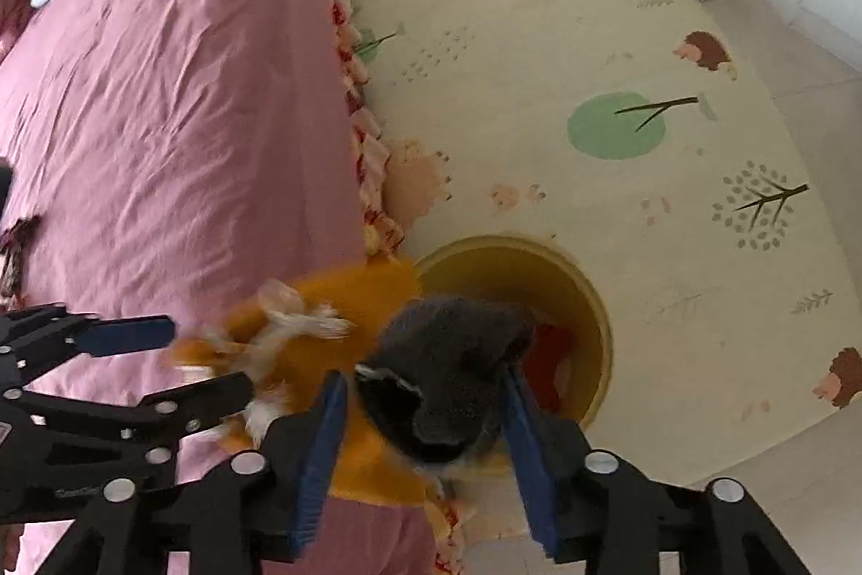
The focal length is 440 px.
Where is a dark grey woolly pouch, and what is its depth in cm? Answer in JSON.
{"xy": [446, 369], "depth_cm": 12.5}
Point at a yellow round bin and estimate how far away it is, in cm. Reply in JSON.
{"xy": [591, 318], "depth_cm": 48.7}
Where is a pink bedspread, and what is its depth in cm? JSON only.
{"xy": [172, 87], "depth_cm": 39.6}
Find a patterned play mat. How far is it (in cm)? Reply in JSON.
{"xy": [569, 37], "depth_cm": 85.7}
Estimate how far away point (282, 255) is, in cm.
35.1
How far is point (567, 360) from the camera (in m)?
0.68
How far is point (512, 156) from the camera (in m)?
0.82
